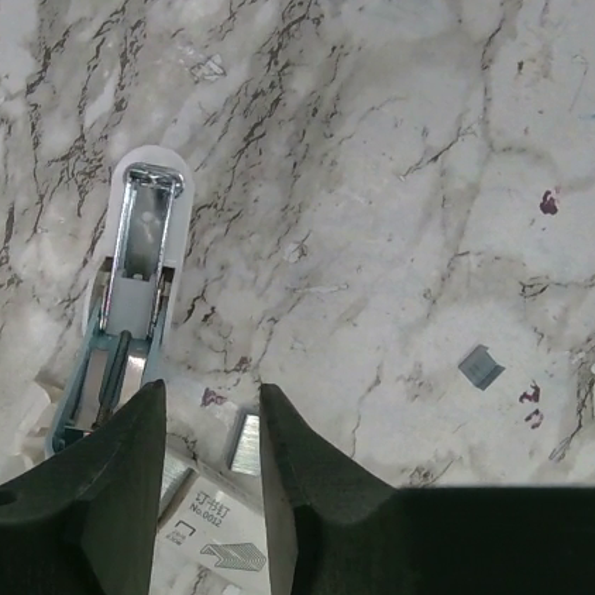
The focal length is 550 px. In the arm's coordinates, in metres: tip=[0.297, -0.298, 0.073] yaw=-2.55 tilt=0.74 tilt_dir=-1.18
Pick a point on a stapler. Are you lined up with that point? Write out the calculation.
Stapler: at (137, 275)
Going straight down, the gripper lands at: (192, 354)
Gap right in the image ≈ -0.019 m
Gap up in the image ≈ 0.029 m
Image right, in the arm's axes = (cos(yaw), sin(yaw)) = (cos(-2.55), sin(-2.55)) = (-0.830, -0.558)
Image up, in the arm's axes = (-sin(yaw), cos(yaw)) = (0.558, -0.830)
Move = gap right × image right + gap up × image up = -0.019 × (-0.830, -0.558) + 0.029 × (0.558, -0.830) = (0.032, -0.013) m
Target = tip + move = (0.297, -0.298) + (0.032, -0.013) = (0.329, -0.311) m
Length of the move = √(0.032² + (-0.013)²) = 0.035 m
Lined up (within 0.02 m)? 0.035 ≥ 0.02, so no
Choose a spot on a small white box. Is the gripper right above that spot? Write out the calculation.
Small white box: at (212, 522)
Going straight down, the gripper lands at: (192, 354)
Gap right in the image ≈ 0.005 m
Gap up in the image ≈ -0.057 m
Image right, in the arm's axes = (cos(yaw), sin(yaw)) = (cos(-2.55), sin(-2.55)) = (-0.830, -0.558)
Image up, in the arm's axes = (-sin(yaw), cos(yaw)) = (0.558, -0.830)
Move = gap right × image right + gap up × image up = 0.005 × (-0.830, -0.558) + (-0.057) × (0.558, -0.830) = (-0.036, 0.045) m
Target = tip + move = (0.297, -0.298) + (-0.036, 0.045) = (0.261, -0.253) m
Length of the move = √((-0.036)² + 0.045²) = 0.058 m
Lined up (within 0.02 m)? 0.058 ≥ 0.02, so no
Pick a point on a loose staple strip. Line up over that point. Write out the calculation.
Loose staple strip: at (246, 443)
Going straight down, the gripper lands at: (192, 354)
Gap right in the image ≈ 0.020 m
Gap up in the image ≈ -0.034 m
Image right, in the arm's axes = (cos(yaw), sin(yaw)) = (cos(-2.55), sin(-2.55)) = (-0.830, -0.558)
Image up, in the arm's axes = (-sin(yaw), cos(yaw)) = (0.558, -0.830)
Move = gap right × image right + gap up × image up = 0.020 × (-0.830, -0.558) + (-0.034) × (0.558, -0.830) = (-0.036, 0.017) m
Target = tip + move = (0.297, -0.298) + (-0.036, 0.017) = (0.261, -0.281) m
Length of the move = √((-0.036)² + 0.017²) = 0.040 m
Lined up already (within 0.02 m)? 0.040 ≥ 0.02, so no
